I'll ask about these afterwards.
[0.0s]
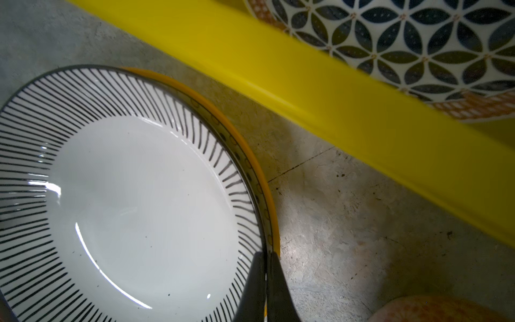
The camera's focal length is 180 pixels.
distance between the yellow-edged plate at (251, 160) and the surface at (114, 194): 11 centimetres
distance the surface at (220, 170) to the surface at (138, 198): 7 centimetres
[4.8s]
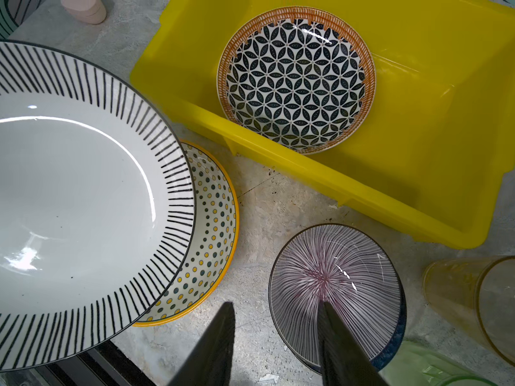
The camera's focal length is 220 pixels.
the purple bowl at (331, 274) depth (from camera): 23 centimetres
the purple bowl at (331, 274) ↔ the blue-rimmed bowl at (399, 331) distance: 7 centimetres
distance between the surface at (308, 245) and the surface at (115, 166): 19 centimetres
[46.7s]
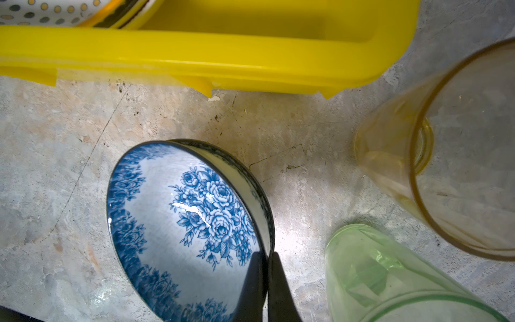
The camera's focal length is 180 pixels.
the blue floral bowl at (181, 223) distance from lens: 15 centimetres
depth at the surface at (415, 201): 8 centimetres
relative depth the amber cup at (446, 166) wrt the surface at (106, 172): -3 centimetres
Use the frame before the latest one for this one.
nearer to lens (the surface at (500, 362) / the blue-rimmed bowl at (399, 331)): The blue-rimmed bowl at (399, 331)
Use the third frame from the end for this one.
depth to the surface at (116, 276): 15 centimetres
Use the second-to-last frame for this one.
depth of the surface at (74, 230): 19 centimetres
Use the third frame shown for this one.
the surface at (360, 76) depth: 7 centimetres
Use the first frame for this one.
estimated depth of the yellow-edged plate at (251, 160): 10 centimetres
